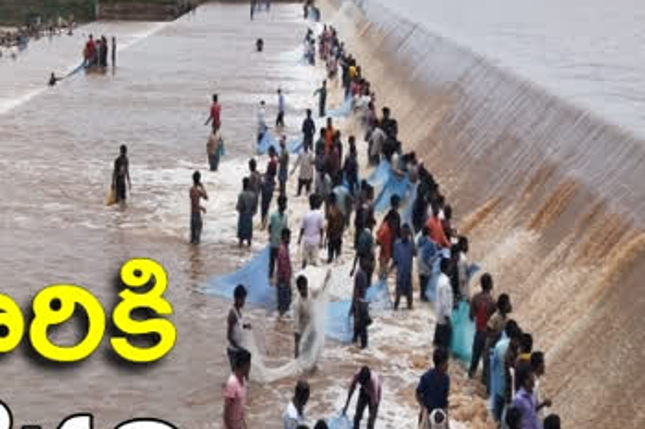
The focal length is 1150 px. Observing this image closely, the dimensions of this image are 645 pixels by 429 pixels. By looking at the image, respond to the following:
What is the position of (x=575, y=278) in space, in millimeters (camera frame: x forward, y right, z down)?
(12880, 2713, 705)

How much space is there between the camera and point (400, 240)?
14.3 metres

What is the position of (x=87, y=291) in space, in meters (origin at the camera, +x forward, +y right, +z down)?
(15.46, -3.20, 1.05)

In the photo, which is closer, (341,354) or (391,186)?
(341,354)

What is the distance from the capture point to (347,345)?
13.7 meters

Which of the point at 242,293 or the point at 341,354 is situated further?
the point at 341,354

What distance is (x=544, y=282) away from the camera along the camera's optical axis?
13472 millimetres

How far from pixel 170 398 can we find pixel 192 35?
158ft

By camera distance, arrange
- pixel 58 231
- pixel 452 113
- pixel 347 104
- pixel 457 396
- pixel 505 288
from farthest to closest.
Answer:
pixel 347 104
pixel 452 113
pixel 58 231
pixel 505 288
pixel 457 396

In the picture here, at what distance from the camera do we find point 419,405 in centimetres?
1140

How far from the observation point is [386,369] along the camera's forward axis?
509 inches

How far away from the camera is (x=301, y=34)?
5947 centimetres

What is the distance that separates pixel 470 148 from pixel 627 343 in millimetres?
10548

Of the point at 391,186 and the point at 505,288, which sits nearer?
the point at 505,288

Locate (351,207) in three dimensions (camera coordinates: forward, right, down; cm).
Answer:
(1812, 43, -11)

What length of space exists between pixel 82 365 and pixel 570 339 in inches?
211

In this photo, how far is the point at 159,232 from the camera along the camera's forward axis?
61.5ft

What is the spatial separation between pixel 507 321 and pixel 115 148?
55.1 feet

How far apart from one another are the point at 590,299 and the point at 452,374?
1667mm

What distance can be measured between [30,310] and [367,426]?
19.3ft

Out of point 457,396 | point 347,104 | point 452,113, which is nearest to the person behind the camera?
point 457,396

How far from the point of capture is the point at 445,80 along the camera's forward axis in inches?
1080

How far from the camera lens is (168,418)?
37.6 ft
